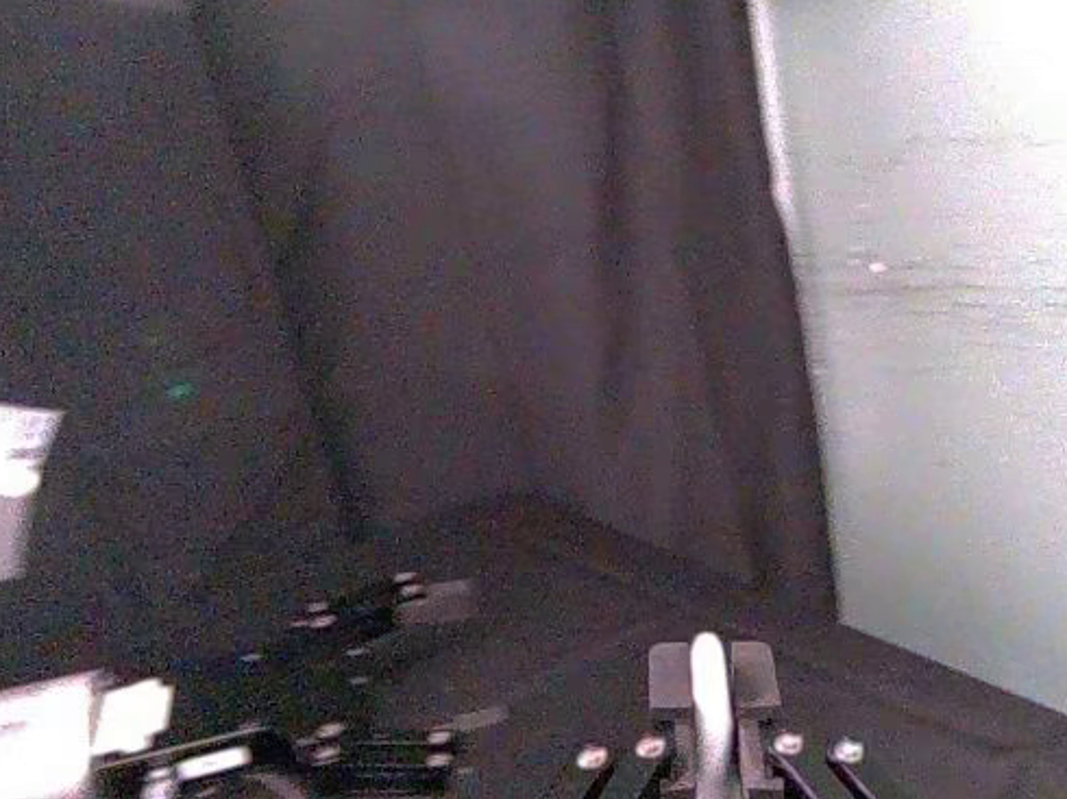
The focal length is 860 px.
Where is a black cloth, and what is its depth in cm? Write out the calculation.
Pixel: (475, 40)
Opposite edges: (273, 252), (766, 166)
Size in the image = sqrt((766 - 273)^2 + (252 - 166)^2) = 500 px
Real size ≈ 47.6 cm
Distance from the camera = focal length * real size / size in the image = 860 * 47.6 / 500 = 81.9 cm
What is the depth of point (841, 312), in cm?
88.1
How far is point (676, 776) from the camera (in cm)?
13.0
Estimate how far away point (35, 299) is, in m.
0.662
